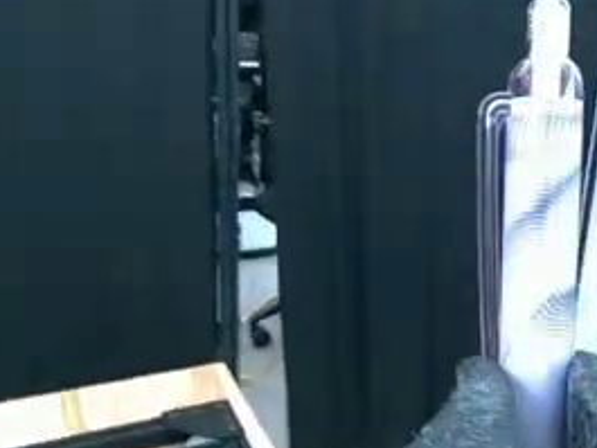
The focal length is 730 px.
How far into the scene is the spot at pixel (568, 435), counting from the camera? (Unit: millimeters) Format: JSON
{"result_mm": 83}
Which sits in front relative to the camera, the spot at pixel (550, 289) or the spot at pixel (21, 12)? Format: JSON
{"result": "spot at pixel (550, 289)"}
How far from the camera would you say the spot at pixel (557, 431) is? (Unit: millimeters) Format: JSON
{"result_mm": 89}
How much distance separates the camera from the spot at pixel (562, 102)? (Unit: millimeters) Format: JSON
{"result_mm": 81}
